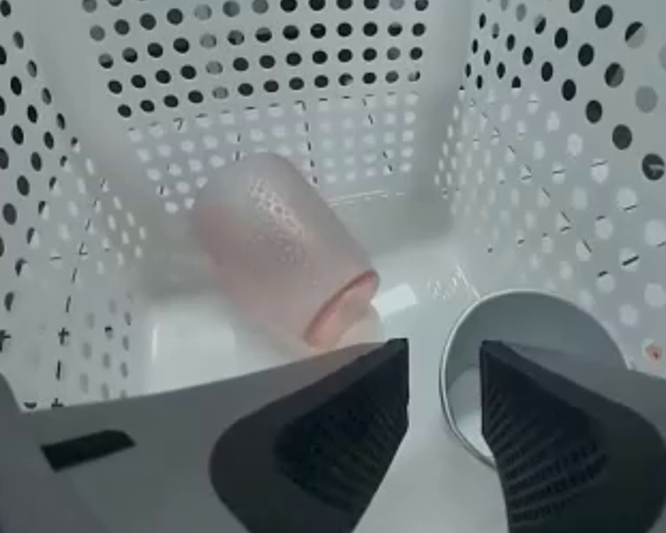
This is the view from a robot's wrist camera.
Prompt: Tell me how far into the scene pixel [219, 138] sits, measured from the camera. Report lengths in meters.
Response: Maybe 0.201m.

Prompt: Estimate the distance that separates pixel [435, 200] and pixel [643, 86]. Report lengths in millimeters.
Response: About 194mm apart.

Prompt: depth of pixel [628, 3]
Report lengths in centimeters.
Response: Close to 4.9cm.

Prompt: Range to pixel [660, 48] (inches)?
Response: Approximately 1.8in.

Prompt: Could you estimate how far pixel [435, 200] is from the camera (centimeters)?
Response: 25.0cm from the camera.

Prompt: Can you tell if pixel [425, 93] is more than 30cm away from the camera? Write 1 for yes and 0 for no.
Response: 0

